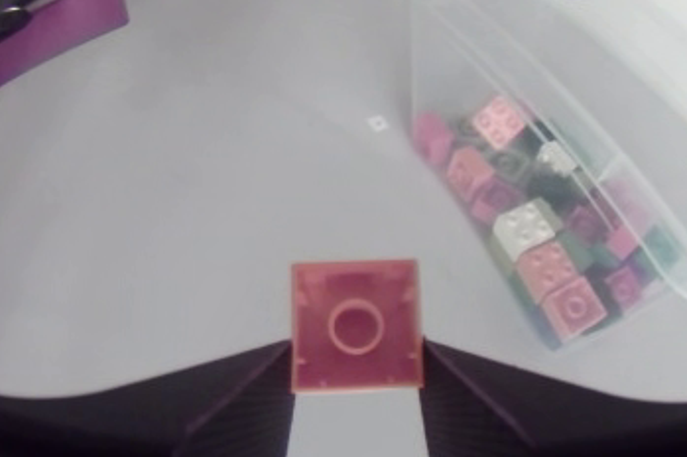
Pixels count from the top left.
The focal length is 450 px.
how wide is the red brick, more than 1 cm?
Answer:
yes
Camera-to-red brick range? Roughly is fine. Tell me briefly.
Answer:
The red brick sits about 10 cm away.
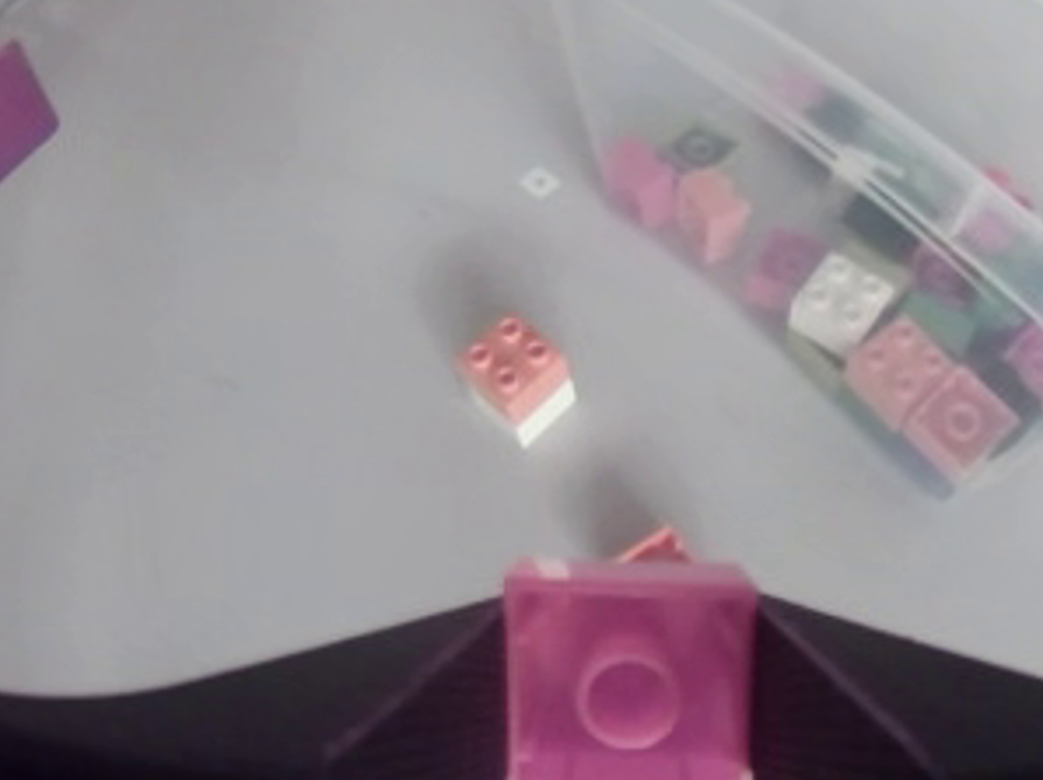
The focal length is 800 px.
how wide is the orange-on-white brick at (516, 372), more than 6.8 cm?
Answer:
no
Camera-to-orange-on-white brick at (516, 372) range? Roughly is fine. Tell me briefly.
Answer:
The orange-on-white brick at (516, 372) sits about 31 cm away.
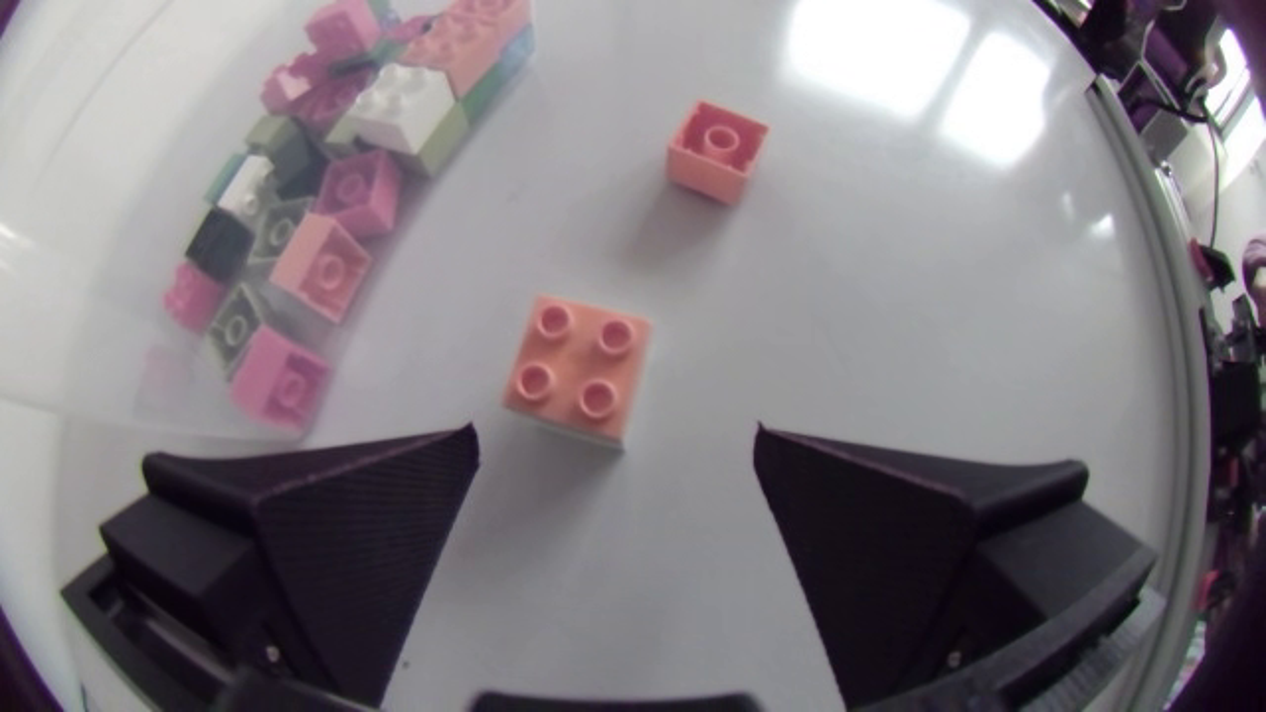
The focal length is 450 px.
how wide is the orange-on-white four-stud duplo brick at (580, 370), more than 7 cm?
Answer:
no
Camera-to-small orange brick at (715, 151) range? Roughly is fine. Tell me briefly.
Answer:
The small orange brick at (715, 151) sits about 16 cm away.
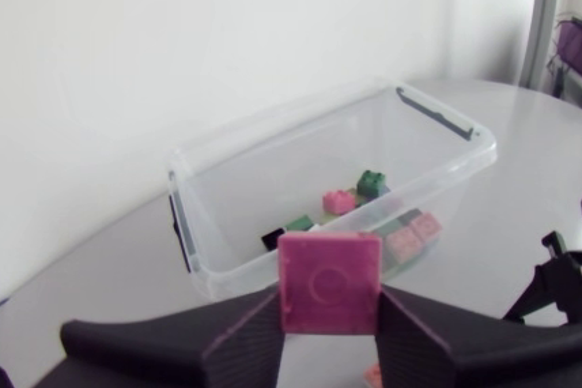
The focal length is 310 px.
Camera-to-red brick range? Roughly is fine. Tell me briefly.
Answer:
The red brick sits about 9 cm away.
